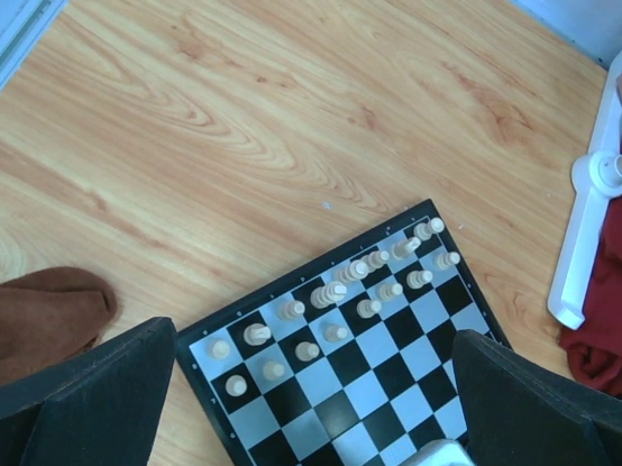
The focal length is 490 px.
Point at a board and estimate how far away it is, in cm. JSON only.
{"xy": [323, 427], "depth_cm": 40.7}
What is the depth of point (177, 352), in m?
0.384
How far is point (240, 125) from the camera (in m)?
0.448
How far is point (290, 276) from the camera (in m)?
0.421
